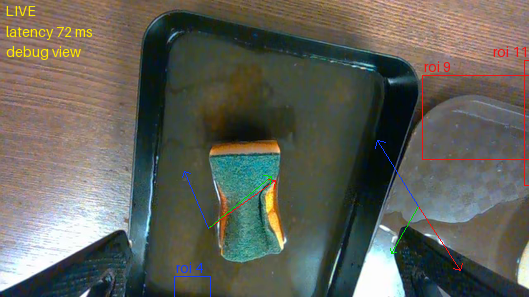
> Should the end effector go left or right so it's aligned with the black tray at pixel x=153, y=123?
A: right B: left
B
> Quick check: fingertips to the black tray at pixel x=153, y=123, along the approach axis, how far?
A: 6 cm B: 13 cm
B
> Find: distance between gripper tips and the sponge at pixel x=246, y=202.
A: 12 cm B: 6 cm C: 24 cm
A
